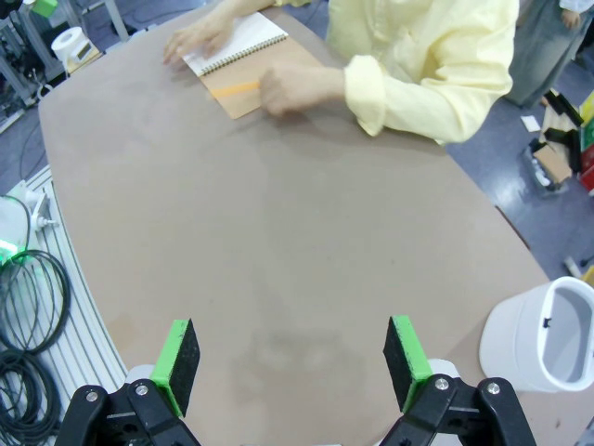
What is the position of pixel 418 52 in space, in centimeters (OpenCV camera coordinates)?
(20.8, -31.2, 50.3)

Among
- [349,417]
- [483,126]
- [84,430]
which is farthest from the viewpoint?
[483,126]

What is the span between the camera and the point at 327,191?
49.1cm

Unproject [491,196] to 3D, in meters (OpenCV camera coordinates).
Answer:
(0.989, -0.182, 1.525)

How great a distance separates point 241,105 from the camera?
1.801 ft

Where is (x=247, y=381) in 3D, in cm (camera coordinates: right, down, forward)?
(-6.4, 18.8, 39.4)

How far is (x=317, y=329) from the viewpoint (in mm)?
420

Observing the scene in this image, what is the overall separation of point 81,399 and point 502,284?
525 millimetres

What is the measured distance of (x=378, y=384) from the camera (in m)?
0.394

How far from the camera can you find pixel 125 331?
16.18 inches

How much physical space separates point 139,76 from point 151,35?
0.485ft

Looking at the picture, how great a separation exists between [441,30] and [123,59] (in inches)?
25.13

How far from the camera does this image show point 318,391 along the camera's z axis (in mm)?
391

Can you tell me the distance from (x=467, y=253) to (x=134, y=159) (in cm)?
55.0

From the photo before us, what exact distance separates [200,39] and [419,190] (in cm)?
47.3

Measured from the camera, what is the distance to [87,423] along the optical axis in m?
0.068

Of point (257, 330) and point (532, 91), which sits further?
point (532, 91)

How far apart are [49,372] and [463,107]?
898 mm

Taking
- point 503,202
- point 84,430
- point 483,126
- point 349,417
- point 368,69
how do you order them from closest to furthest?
point 84,430 < point 349,417 < point 368,69 < point 503,202 < point 483,126

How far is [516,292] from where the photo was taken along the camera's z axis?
439 millimetres

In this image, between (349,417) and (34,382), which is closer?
(349,417)

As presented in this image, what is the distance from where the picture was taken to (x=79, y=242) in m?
0.456

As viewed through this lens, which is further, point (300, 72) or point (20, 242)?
point (20, 242)
